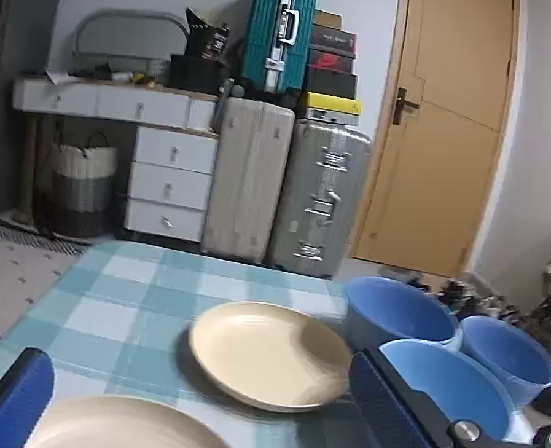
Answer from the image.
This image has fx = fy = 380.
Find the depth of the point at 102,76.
Roughly 57.0 in.
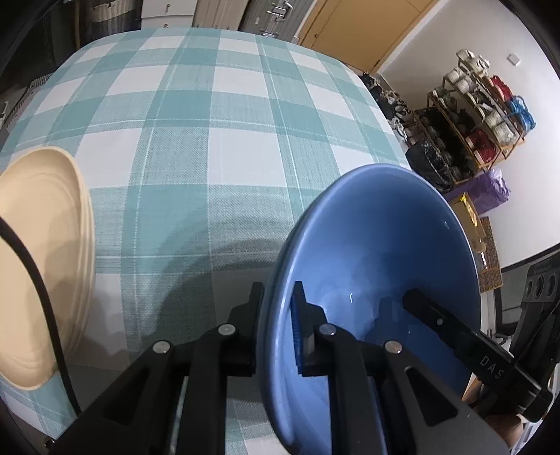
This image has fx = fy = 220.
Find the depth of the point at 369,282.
Roughly 6.3 in.
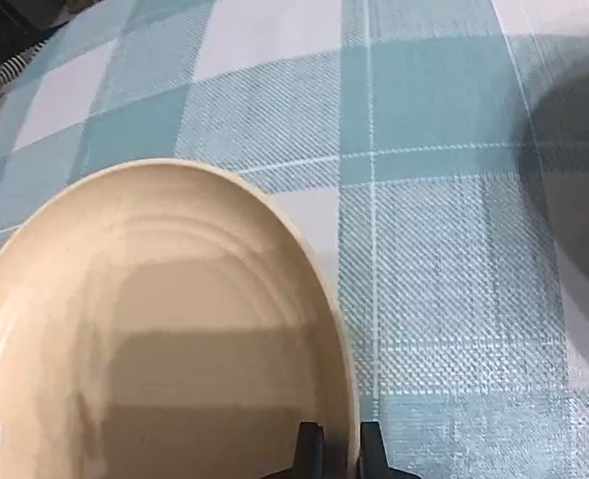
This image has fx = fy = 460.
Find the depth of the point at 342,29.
Roughly 7.9 in.
